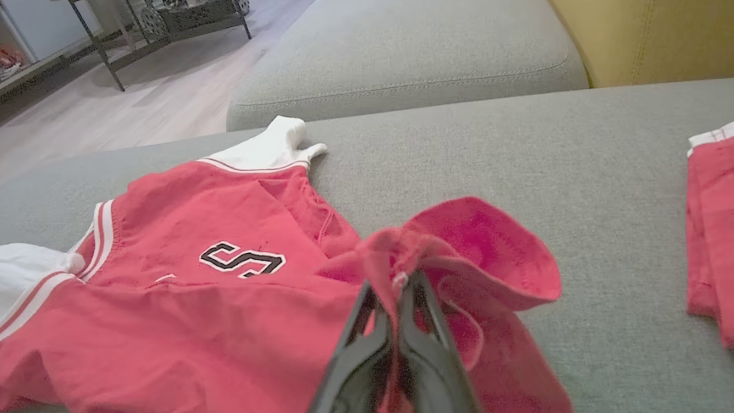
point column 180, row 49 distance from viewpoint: 90.3in
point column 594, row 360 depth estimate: 7.2in
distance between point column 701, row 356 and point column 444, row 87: 17.8in
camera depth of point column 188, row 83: 71.8in
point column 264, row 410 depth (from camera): 6.8in
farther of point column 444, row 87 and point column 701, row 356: Point column 444, row 87
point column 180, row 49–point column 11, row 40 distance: 29.5in
